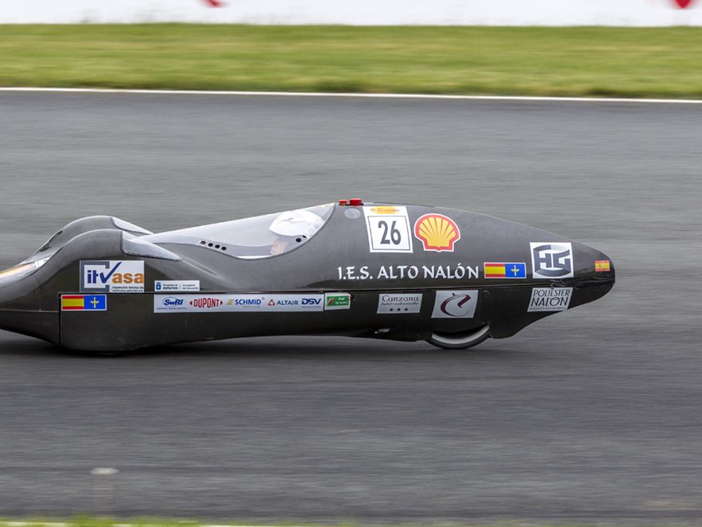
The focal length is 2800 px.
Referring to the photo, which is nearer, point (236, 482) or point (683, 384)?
point (236, 482)

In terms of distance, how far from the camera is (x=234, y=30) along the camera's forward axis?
1304 inches

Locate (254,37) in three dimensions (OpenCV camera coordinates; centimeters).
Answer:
(-112, -262, 3259)

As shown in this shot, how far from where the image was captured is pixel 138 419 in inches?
466

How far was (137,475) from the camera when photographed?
10.7 metres

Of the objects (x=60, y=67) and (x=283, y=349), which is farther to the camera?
(x=60, y=67)

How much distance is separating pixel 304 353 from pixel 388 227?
0.95 meters

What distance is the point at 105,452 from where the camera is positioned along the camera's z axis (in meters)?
11.1

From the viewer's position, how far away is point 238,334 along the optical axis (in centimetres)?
1309

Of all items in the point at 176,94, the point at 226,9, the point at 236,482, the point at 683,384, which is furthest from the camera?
the point at 226,9

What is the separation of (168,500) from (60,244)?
3388mm

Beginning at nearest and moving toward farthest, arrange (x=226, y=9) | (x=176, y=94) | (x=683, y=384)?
(x=683, y=384), (x=176, y=94), (x=226, y=9)

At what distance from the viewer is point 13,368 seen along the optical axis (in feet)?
42.9

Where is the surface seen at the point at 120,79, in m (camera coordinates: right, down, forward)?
(-2.34, -1.87, 28.45)

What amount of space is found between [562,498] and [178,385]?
8.82 ft

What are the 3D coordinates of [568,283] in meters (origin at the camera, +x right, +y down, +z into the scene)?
(1.03, 0.10, 13.28)

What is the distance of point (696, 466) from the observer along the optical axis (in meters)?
11.2

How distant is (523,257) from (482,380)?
24.6 inches

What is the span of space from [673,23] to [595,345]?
19.4 metres

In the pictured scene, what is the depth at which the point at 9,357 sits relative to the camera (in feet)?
44.0

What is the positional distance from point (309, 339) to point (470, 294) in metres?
1.44

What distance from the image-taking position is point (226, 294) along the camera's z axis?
12.9m
